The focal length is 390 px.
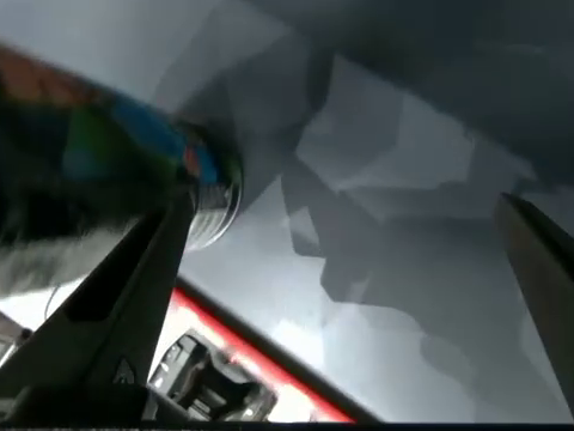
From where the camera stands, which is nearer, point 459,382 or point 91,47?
point 459,382

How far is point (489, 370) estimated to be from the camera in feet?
0.596

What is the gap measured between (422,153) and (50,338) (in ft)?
0.565

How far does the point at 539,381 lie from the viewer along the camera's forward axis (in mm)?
176

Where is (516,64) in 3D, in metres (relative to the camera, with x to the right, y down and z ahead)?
(0.114, -0.075, 0.184)

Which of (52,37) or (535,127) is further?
(52,37)

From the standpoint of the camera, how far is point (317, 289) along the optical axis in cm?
20.5

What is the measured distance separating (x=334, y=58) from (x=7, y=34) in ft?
0.686

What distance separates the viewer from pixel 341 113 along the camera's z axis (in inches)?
8.09

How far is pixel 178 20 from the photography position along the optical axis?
0.232m

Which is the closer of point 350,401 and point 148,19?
point 350,401

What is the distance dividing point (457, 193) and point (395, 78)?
0.068 m

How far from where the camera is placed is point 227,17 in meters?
0.225

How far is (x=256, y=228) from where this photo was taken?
21.5 centimetres

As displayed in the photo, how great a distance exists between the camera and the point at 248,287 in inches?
8.46

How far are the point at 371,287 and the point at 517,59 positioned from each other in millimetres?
136

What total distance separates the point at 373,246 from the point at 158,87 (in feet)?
0.500

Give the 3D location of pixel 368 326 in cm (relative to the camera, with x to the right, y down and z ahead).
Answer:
(4.2, 5.7, 19.8)

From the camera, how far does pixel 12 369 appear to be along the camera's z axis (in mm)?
70

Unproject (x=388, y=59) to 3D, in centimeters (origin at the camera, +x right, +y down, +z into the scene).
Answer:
(5.3, -8.2, 20.0)

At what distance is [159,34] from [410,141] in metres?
0.158
